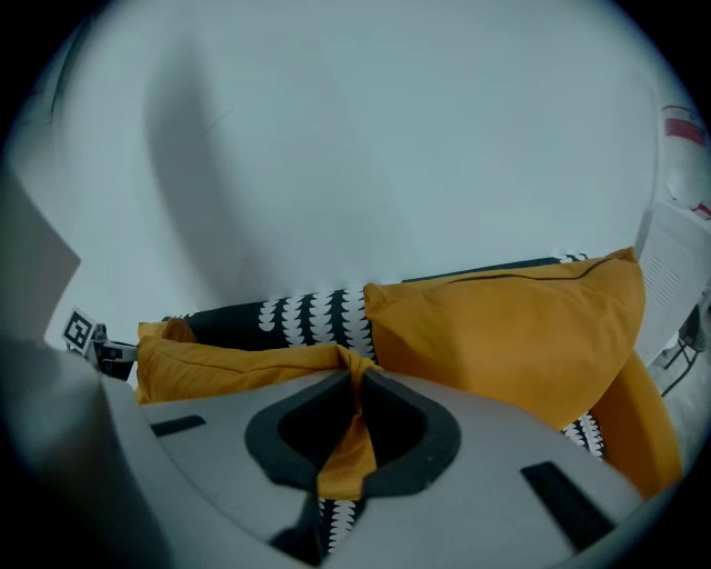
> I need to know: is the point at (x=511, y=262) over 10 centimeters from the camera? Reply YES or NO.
YES
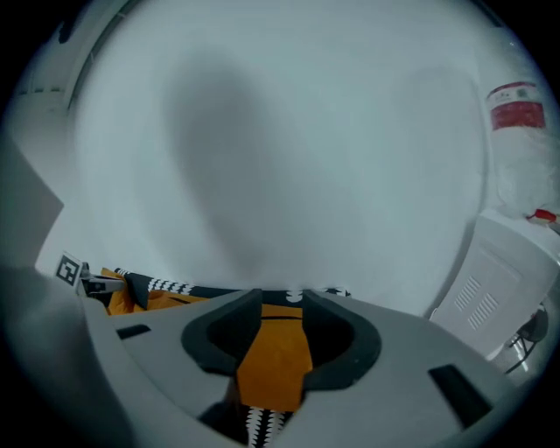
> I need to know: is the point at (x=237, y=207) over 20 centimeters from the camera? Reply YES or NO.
YES
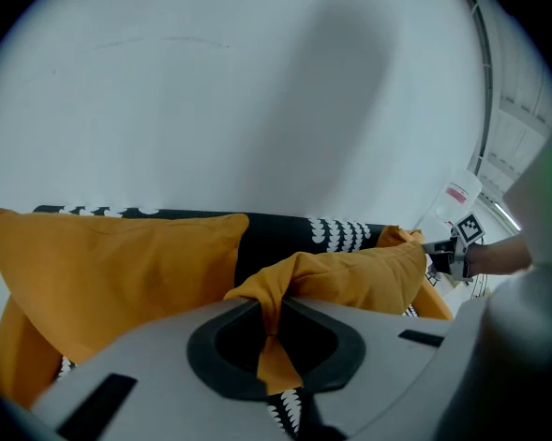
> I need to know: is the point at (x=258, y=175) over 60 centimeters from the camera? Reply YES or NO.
NO
